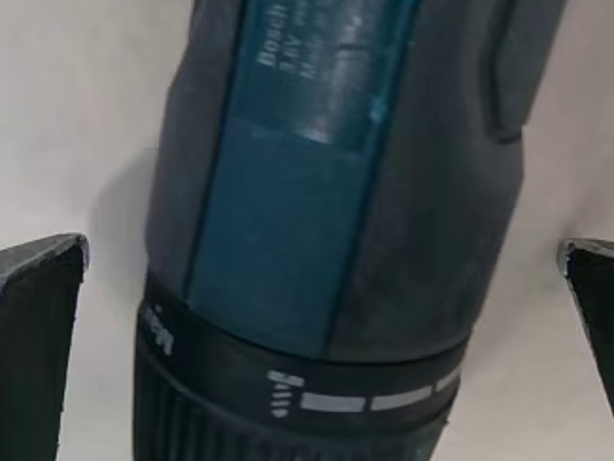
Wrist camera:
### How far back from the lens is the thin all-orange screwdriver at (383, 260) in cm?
no thin all-orange screwdriver visible

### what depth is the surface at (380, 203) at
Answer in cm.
~7.3 centimetres

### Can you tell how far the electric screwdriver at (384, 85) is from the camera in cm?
~6.8 centimetres

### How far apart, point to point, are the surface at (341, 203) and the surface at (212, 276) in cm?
~1.6 centimetres

